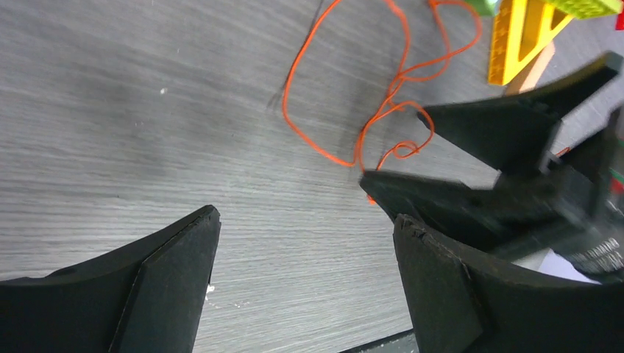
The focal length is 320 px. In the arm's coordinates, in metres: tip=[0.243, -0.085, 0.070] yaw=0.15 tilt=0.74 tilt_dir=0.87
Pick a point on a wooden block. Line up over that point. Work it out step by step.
Wooden block: at (521, 81)
Spot straight below the gripper: (250, 174)
Error right in the image ≈ 0.301 m
Error up in the image ≈ 0.038 m
Image right, in the arm's axes = (cos(yaw), sin(yaw)) = (cos(0.15), sin(0.15)) = (0.989, 0.149)
Image up, in the arm's axes = (-sin(yaw), cos(yaw)) = (-0.149, 0.989)
Move = error right × image right + error up × image up = 0.301 × (0.989, 0.149) + 0.038 × (-0.149, 0.989) = (0.292, 0.082) m
Goal = tip + move = (0.243, -0.085) + (0.292, 0.082) = (0.535, -0.003) m
Length of the move = √(0.292² + 0.082²) = 0.303 m
Lined up to begin with (within 0.02 m)? 0.303 ≥ 0.02, so no
